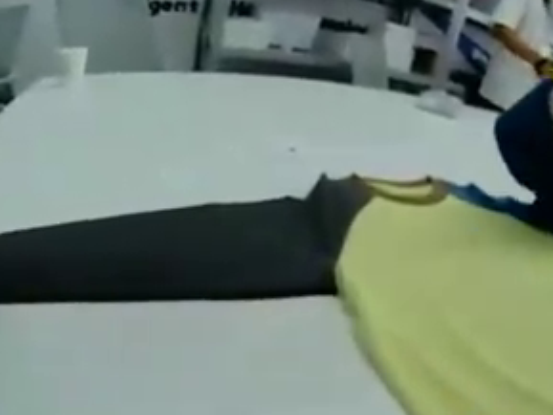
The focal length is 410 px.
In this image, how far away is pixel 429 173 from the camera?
56.0cm

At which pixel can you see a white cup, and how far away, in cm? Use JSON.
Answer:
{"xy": [71, 62], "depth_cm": 74.8}

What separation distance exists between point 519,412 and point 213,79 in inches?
37.16

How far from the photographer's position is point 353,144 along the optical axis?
24.39 inches

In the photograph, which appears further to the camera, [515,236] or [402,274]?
[515,236]

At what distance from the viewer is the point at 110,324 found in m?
0.23

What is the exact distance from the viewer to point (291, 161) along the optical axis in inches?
20.06

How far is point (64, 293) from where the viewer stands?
0.25m

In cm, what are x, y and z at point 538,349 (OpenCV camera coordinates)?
(19.3, 10.5, 24.4)

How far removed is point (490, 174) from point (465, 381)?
1.631 feet

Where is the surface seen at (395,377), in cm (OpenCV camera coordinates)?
(6.7, 10.0, 21.5)

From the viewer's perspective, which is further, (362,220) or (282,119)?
(282,119)

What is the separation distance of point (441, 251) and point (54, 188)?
0.39 m

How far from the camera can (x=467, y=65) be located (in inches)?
126.23

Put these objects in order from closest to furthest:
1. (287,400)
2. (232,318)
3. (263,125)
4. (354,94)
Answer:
1. (287,400)
2. (232,318)
3. (263,125)
4. (354,94)

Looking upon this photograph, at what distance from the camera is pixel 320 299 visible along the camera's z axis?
0.915ft

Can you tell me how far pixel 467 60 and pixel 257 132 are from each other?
3.35 m

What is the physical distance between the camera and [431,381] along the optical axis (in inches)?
8.42
